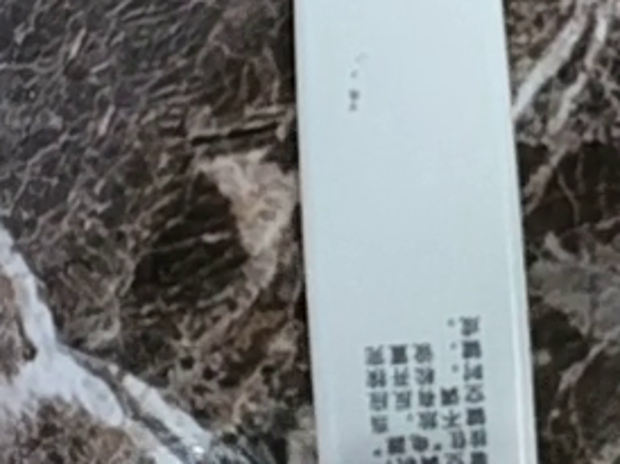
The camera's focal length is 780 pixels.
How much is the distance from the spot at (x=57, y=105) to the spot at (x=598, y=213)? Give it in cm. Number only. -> 8.0
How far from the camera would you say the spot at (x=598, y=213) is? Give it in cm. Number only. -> 10.0
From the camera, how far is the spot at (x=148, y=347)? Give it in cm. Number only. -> 10.9
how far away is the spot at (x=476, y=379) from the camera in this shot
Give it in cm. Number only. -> 9.9
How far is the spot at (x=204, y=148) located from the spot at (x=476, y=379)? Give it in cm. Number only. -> 4.9
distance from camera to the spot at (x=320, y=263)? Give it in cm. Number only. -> 10.2
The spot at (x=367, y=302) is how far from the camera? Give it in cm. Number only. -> 10.1
